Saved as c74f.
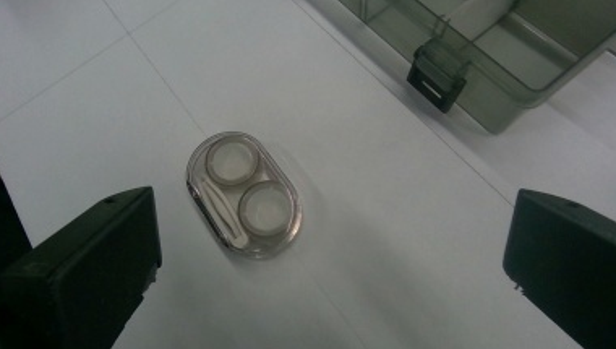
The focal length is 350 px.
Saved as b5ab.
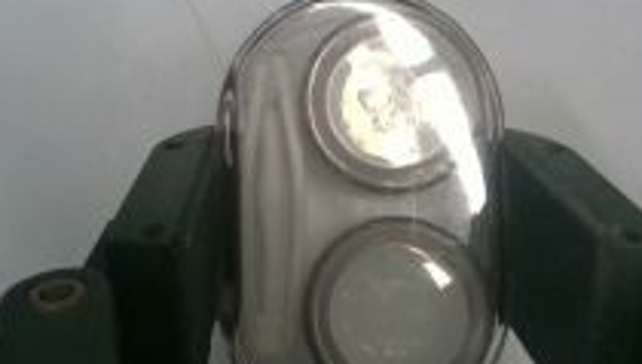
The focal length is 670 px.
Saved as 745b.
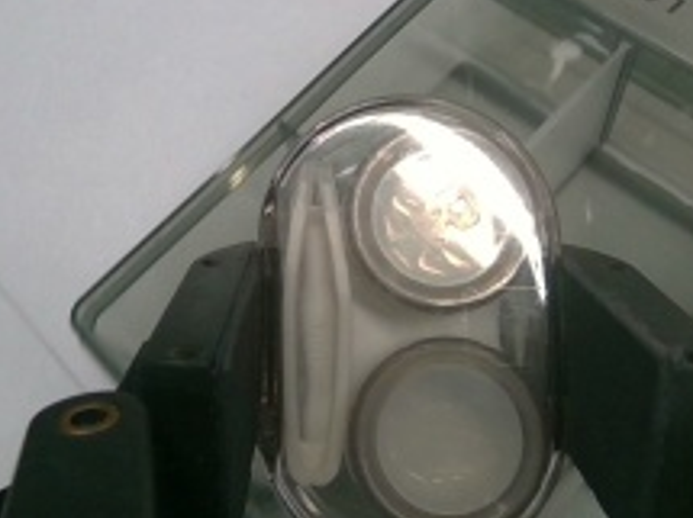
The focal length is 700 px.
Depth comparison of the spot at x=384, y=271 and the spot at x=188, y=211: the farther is the spot at x=188, y=211.
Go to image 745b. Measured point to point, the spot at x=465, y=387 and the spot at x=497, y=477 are 1 centimetre apart.
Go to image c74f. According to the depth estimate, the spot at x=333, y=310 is 16 centimetres from the camera.
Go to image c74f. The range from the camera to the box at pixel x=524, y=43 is 19 centimetres.
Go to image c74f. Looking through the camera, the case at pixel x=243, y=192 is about 16 centimetres away.
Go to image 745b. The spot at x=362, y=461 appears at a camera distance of 8 centimetres.
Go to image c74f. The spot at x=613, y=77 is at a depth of 18 centimetres.
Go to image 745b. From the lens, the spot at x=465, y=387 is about 8 centimetres away.
